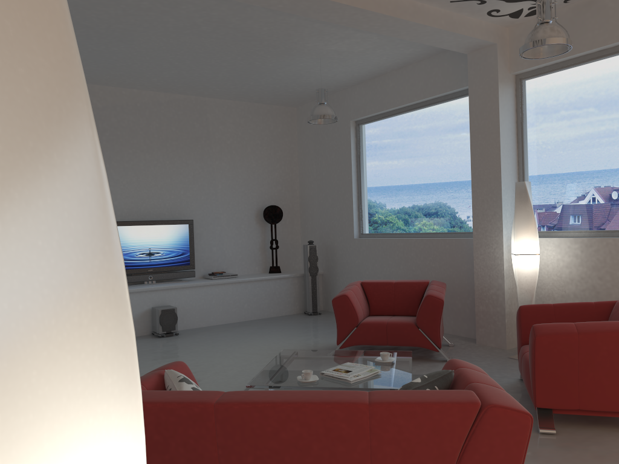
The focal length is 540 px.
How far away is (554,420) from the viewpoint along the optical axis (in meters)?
3.71

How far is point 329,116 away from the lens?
6502 millimetres

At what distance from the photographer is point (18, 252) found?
1.40ft

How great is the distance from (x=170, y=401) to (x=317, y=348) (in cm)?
417

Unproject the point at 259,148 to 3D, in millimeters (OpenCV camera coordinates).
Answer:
(-847, -1406, 9000)

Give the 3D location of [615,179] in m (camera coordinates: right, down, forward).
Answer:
(2.91, -0.50, 5.10)

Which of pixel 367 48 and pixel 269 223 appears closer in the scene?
pixel 367 48

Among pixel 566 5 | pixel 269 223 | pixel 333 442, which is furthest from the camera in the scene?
pixel 269 223

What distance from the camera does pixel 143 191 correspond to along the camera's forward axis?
791cm

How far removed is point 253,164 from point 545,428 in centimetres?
645

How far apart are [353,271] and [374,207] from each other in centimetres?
104

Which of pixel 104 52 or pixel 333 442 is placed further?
pixel 104 52

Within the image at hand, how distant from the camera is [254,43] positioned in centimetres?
609

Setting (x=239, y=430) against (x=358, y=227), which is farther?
(x=358, y=227)

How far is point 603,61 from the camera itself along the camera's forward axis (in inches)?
203

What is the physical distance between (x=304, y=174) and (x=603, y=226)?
5100mm

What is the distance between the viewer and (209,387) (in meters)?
4.77

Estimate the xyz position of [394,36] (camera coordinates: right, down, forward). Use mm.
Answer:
(861, -1982, 5434)

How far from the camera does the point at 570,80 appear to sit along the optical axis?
5.44m

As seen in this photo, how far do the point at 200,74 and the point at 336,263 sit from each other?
3.53 m

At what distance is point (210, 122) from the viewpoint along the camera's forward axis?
8521mm

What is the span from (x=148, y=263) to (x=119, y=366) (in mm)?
7473

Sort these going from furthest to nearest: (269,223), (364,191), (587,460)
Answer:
(269,223) > (364,191) > (587,460)
